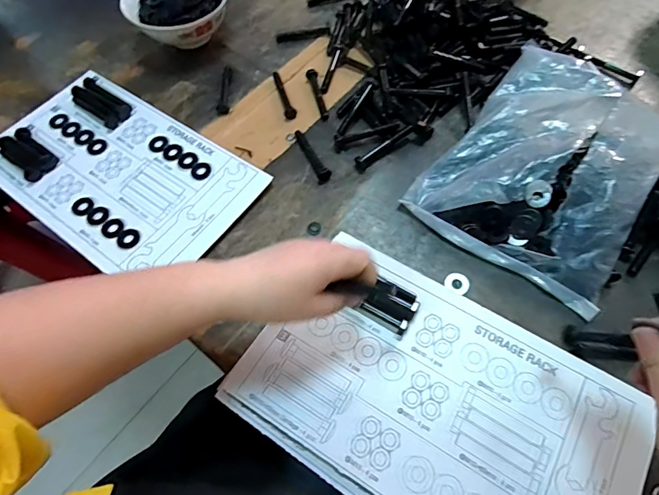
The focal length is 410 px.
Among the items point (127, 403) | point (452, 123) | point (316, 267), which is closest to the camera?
point (316, 267)

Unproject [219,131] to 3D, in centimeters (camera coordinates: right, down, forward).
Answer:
(-13.8, -14.8, 53.1)

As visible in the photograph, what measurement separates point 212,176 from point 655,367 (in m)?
0.449

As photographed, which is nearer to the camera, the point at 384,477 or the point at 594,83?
the point at 384,477

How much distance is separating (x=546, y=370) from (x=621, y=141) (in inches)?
9.74

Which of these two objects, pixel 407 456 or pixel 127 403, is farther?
pixel 127 403

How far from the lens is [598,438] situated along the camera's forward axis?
0.331 metres

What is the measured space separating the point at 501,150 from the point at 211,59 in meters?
0.430

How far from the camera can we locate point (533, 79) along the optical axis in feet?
1.497

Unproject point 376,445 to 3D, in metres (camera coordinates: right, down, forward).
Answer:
(0.040, 0.165, 0.341)

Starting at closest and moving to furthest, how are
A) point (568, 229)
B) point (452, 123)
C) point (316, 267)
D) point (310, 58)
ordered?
point (316, 267) < point (568, 229) < point (452, 123) < point (310, 58)

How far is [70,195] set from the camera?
0.499m

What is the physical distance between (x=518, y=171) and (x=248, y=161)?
0.308 meters

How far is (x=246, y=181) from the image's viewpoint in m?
0.481

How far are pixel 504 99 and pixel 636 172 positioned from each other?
15.5 cm

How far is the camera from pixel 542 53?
0.467 m

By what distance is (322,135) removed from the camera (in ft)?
1.690

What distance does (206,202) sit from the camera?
0.474m

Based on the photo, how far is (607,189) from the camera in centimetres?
38.8

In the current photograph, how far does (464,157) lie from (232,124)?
0.961 feet

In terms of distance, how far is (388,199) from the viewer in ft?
1.527

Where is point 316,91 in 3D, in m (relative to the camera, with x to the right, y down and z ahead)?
(-0.016, -0.208, 0.547)

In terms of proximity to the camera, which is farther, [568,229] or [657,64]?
[657,64]
